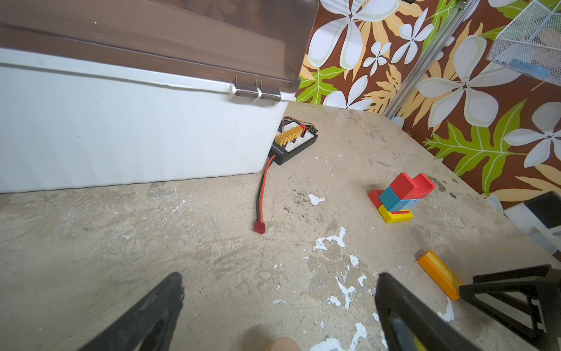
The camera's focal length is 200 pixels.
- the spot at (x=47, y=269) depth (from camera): 0.160 meters.
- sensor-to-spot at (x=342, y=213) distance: 0.317 meters.
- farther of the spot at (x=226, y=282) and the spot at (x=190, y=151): The spot at (x=190, y=151).
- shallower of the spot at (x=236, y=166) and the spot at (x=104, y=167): The spot at (x=104, y=167).
